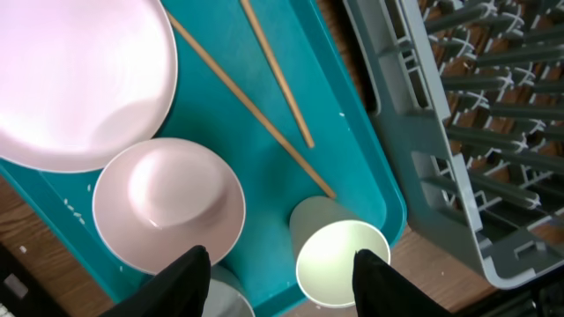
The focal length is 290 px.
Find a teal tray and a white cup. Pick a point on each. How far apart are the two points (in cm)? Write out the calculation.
Teal tray: at (210, 119), depth ≈ 26.6 cm
White cup: at (351, 233), depth ≈ 24.3 cm
Difference across the image ≈ 16.1 cm
Depth difference = 26.6 - 24.3 = 2.3 cm
Distance = √(difference across the image² + depth difference²) = √(16.1² + 2.3²) = 16.3 cm
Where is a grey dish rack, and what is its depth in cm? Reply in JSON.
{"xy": [498, 242], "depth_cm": 27.2}
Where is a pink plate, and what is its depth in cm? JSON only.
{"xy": [89, 65], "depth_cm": 23.9}
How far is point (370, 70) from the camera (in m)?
0.243
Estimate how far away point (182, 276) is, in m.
0.071
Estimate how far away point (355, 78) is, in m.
0.276
